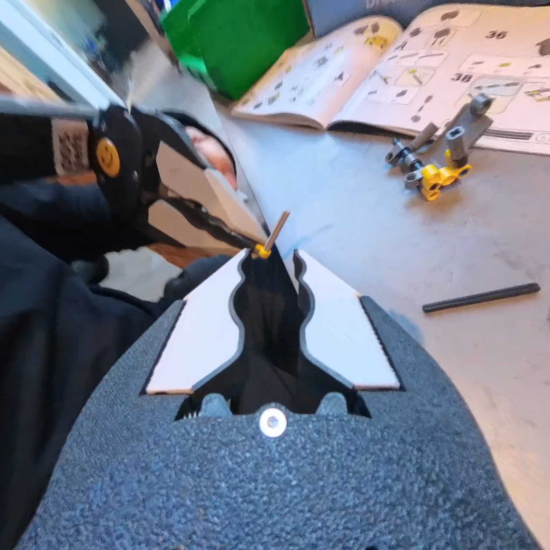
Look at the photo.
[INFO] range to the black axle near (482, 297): 0.114m
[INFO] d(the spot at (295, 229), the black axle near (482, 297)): 0.128m
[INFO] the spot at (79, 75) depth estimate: 3.513m
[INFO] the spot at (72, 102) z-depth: 3.296m
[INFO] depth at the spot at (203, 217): 0.185m
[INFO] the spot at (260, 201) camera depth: 0.232m
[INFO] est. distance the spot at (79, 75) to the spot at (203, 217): 5.343m
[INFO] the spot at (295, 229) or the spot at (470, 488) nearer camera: the spot at (470, 488)
